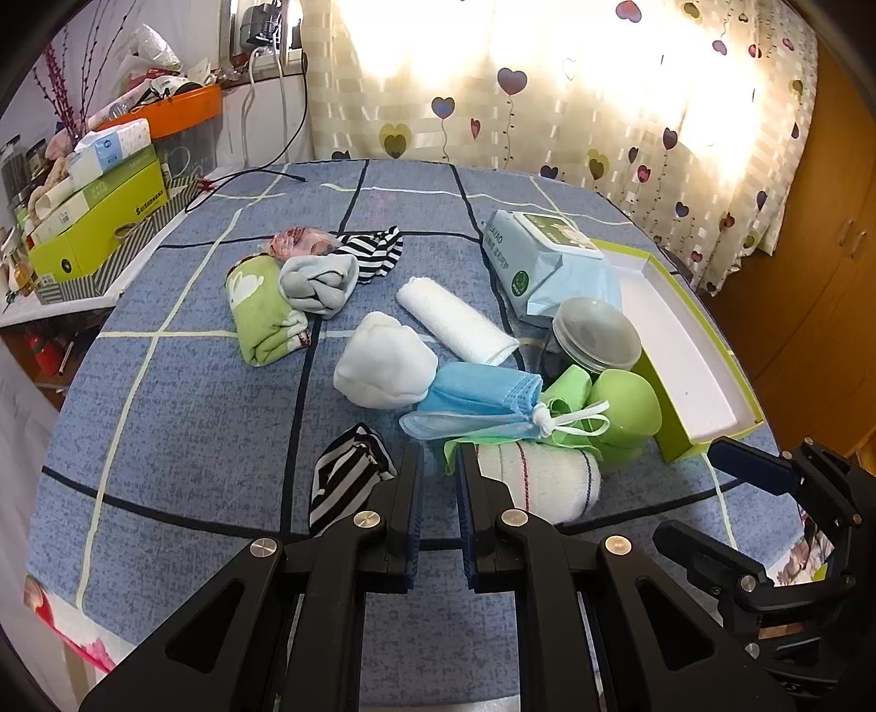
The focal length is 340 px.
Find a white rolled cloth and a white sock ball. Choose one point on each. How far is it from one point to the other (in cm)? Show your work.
White rolled cloth: at (455, 326), depth ≈ 25.7 cm
White sock ball: at (384, 365), depth ≈ 19.2 cm
Gap across the image ≈ 5.4 cm
Depth gap = 25.7 - 19.2 = 6.5 cm
Straight-line distance = √(gap across the image² + depth gap²) = √(5.4² + 6.5²) = 8.5 cm
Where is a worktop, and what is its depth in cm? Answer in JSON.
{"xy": [181, 417], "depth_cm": 19.4}
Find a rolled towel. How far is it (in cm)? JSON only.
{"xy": [540, 482], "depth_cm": 15.7}
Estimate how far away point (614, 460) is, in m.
0.19
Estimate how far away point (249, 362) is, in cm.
22.2
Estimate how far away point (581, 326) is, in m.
0.22
